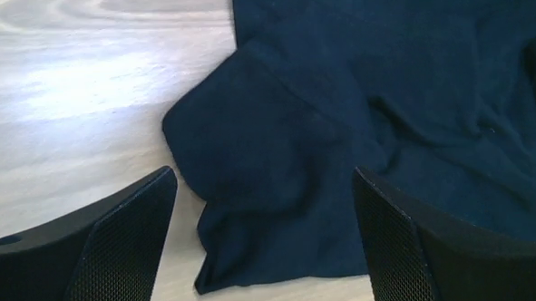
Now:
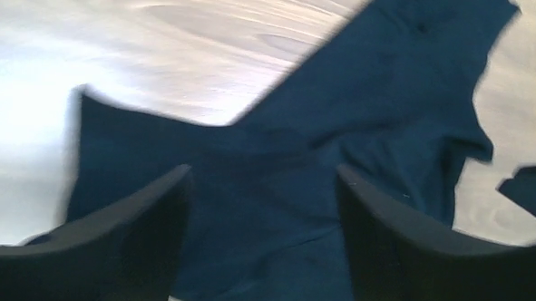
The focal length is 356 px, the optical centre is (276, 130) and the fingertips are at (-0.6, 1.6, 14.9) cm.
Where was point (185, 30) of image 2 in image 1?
[165, 11]
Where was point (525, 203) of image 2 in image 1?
out of view
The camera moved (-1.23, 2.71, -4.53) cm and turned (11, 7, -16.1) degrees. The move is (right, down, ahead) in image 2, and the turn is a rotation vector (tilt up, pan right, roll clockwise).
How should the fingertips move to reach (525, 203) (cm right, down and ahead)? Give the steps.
Match in image 1: out of view, so can't triangulate
Depth by eye ≈ 27.2 cm
Right of the camera ≈ 19.3 cm
Down from the camera ≈ 5.7 cm
From the fingertips = (right, down, depth) − fingertips = (19.3, 5.7, 27.2) − (-0.6, 1.6, 14.9) = (19.9, 4.1, 12.3) cm
Between the fingers? no
